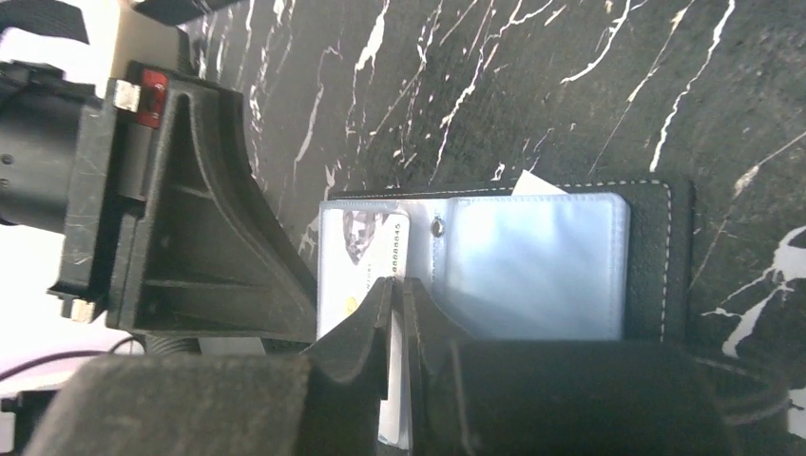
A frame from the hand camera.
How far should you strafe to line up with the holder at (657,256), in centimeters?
Best guess: 6.4 centimetres to the right.

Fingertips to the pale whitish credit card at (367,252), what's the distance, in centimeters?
That's about 2.3 centimetres.

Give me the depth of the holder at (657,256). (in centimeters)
Roughly 10.1 centimetres.

